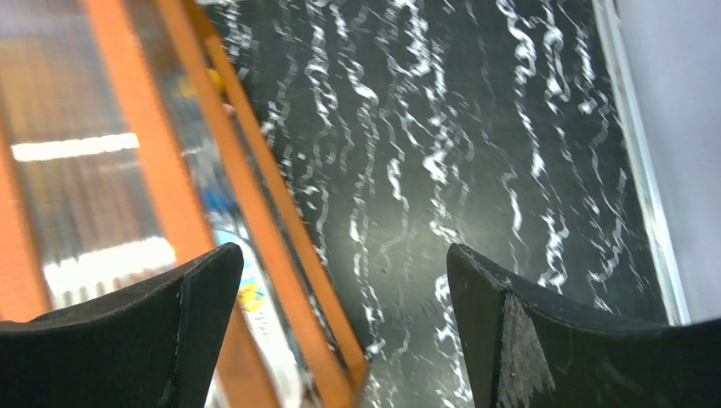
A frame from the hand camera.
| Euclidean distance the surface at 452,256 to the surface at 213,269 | 9 cm. |
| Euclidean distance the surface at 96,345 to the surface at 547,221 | 46 cm. |
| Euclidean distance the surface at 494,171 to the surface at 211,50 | 41 cm. |
